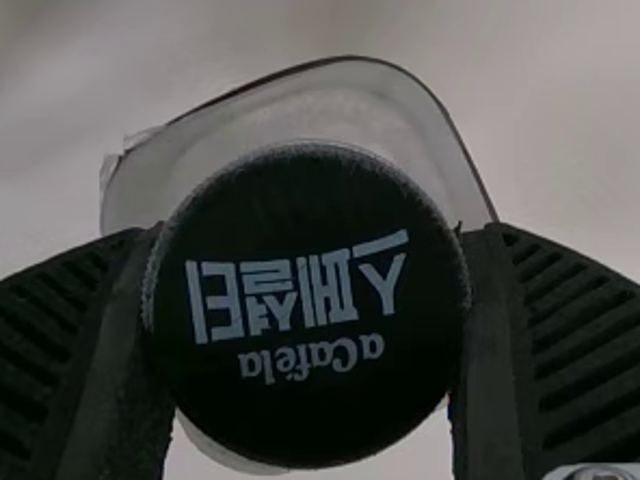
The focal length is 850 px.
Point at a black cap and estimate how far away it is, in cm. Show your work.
Location: (305, 280)
Opposite edges: (167, 381), (449, 230)
Span in the image = √((449 − 167)² + (381 − 230)²) = 320 px
Physical span ≈ 3.6 cm
Depth = focal length × physical span / span in the image = 850 × 3.6 / 320 = 9.6 cm
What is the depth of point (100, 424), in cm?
8.1
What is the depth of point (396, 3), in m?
0.382
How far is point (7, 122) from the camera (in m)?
0.372
